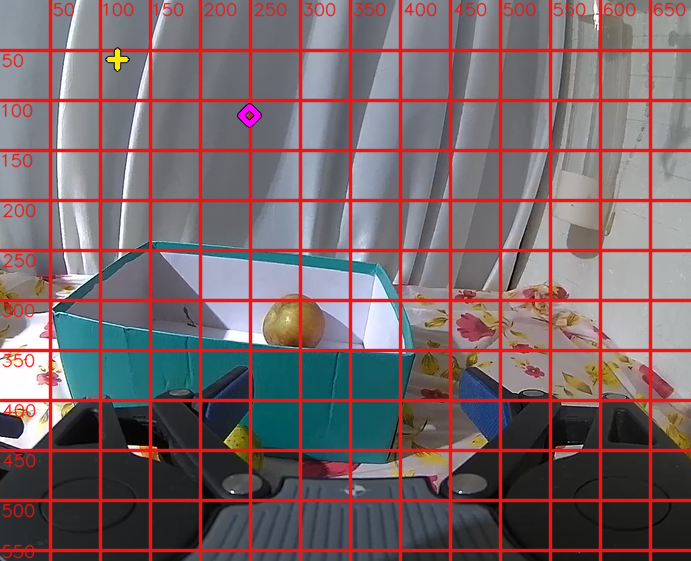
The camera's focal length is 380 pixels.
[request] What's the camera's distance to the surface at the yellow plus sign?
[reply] 15.7 inches
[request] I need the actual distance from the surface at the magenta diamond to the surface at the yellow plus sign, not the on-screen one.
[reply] 8.8 inches
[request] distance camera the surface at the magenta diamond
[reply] 19.9 inches
